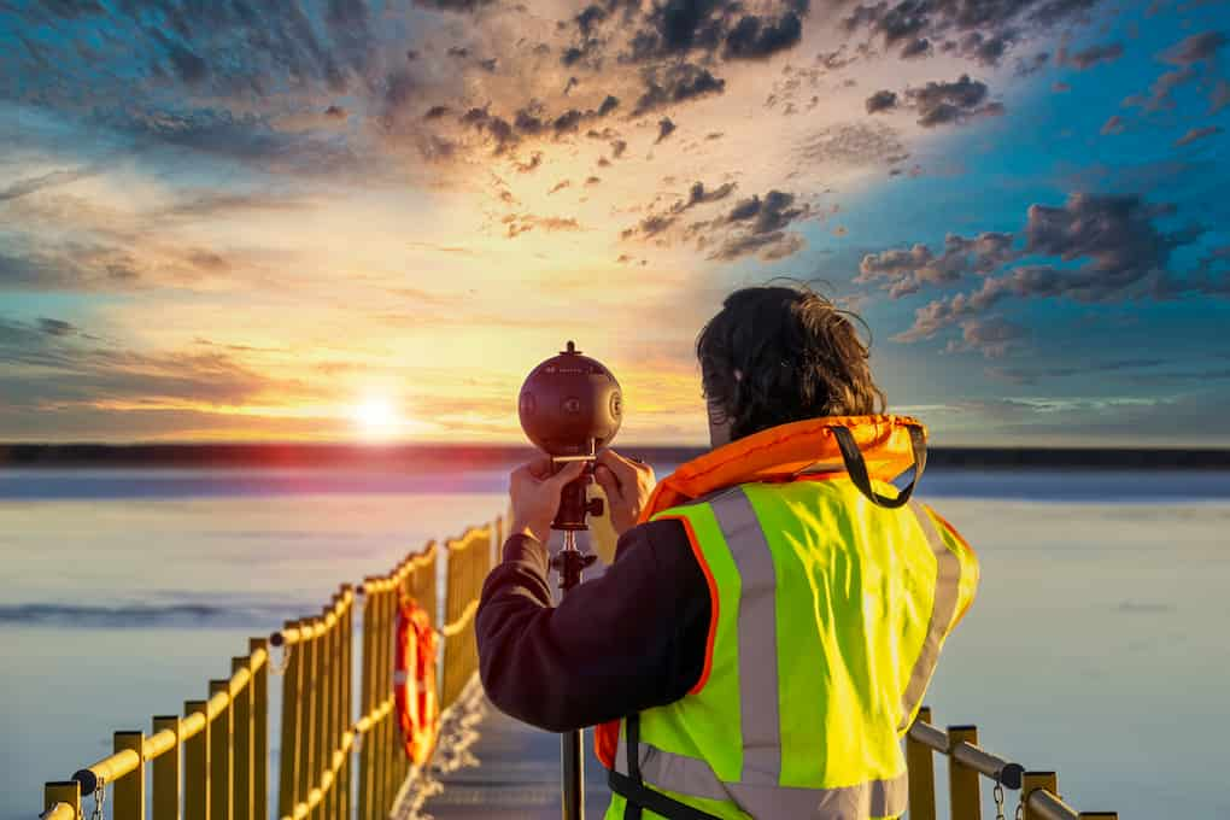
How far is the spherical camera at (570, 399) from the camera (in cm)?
245.1
